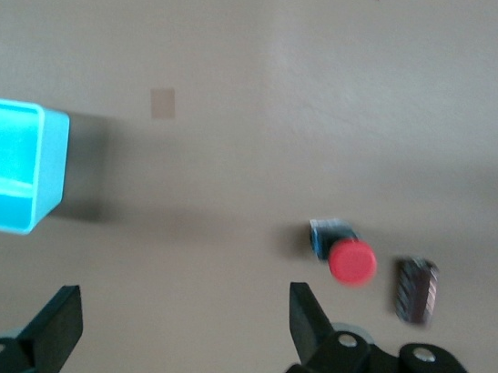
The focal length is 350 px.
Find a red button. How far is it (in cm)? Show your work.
Pixel: (350, 259)
Edge pixels: (329, 262), (376, 262)
Span in pixels = 376 - 329 = 47 px
Actual span ~ 3.9 cm
Depth = focal length * actual span / span in pixels = 350 * 3.9 / 47 = 29.0 cm
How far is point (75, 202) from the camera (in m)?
0.37
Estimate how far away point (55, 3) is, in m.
0.34
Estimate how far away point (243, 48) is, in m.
0.34
